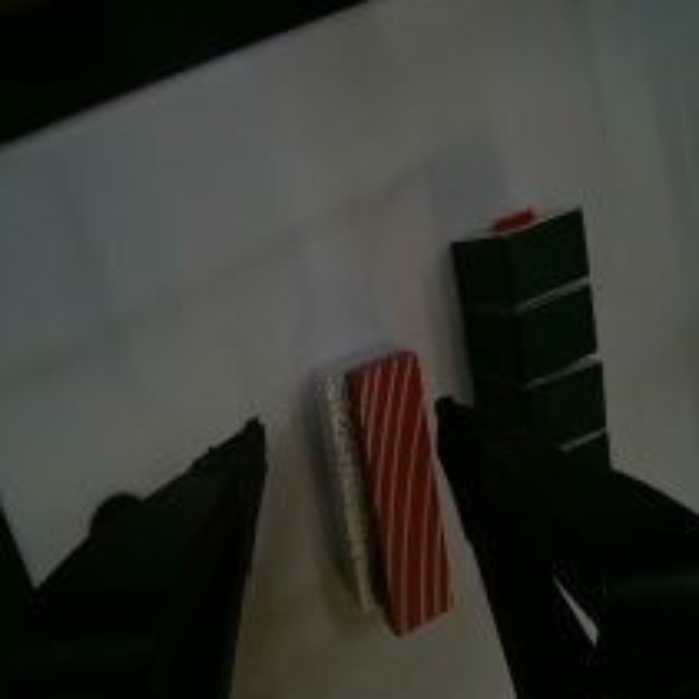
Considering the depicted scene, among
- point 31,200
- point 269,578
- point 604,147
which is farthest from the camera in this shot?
point 604,147

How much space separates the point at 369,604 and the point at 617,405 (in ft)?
0.47

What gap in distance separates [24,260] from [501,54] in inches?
7.60

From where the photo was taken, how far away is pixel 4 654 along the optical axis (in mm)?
177

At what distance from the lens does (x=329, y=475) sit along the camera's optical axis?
0.660ft

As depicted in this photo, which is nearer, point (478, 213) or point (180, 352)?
point (180, 352)

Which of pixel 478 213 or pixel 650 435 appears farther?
pixel 650 435

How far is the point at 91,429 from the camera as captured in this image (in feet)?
0.60

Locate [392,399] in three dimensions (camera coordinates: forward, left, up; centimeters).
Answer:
(18.2, -1.5, -1.3)

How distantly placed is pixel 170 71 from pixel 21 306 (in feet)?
0.26

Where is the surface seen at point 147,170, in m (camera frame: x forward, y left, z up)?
(0.182, 0.071, 0.047)

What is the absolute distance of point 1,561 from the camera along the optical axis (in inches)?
6.94

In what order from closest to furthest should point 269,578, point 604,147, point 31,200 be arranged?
point 31,200 → point 269,578 → point 604,147

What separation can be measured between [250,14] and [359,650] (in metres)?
0.19

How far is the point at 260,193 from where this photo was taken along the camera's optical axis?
193 millimetres

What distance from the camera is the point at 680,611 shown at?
7.2 centimetres

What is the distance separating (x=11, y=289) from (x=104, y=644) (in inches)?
5.43

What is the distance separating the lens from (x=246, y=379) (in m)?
0.20

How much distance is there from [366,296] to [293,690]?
0.406 ft

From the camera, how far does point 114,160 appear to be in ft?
0.58

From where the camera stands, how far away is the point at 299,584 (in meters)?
0.21

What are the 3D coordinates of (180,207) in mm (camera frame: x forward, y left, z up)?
(186, 61, 38)

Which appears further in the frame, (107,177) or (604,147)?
(604,147)
